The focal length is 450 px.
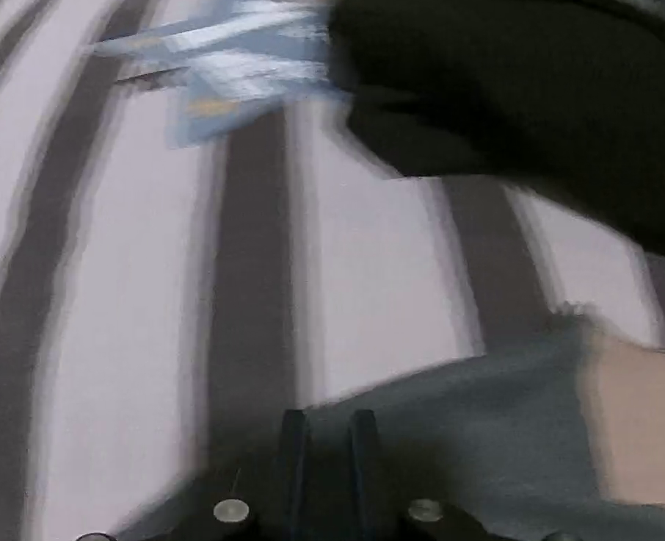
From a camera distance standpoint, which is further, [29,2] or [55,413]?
[29,2]

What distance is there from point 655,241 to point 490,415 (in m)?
0.129

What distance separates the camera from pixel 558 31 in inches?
6.56

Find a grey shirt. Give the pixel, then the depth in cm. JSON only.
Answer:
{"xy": [495, 410], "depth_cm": 14.0}

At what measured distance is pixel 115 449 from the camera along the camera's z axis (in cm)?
13.5

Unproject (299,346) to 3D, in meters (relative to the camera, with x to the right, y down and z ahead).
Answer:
(-0.011, 0.026, 0.156)

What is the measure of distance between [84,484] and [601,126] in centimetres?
25.8

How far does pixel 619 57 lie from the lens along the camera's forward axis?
161 mm

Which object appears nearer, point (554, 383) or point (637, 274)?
point (554, 383)

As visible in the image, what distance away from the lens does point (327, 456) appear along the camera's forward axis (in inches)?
5.07

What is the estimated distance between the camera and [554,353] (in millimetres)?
148

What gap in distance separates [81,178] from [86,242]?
0.045 metres

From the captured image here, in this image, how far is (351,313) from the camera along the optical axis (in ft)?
0.535

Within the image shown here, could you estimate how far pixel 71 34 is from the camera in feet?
0.968

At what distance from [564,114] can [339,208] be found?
4.43 inches

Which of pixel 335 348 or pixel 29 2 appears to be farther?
pixel 29 2

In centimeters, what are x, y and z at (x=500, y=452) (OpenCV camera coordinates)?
(5.5, 5.9, 13.2)

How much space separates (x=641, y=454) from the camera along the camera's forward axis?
0.127m
